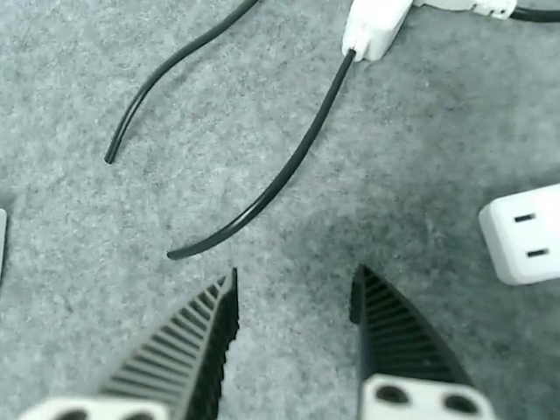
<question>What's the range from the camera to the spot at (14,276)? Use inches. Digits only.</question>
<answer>7.7</answer>
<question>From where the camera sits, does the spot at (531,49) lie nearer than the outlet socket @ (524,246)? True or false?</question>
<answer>False</answer>
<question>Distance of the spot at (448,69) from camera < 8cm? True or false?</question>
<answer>False</answer>
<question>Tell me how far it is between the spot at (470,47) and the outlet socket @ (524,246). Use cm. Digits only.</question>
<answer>9.0</answer>
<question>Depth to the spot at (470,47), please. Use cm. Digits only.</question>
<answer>16.8</answer>
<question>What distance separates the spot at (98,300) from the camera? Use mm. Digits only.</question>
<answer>182</answer>
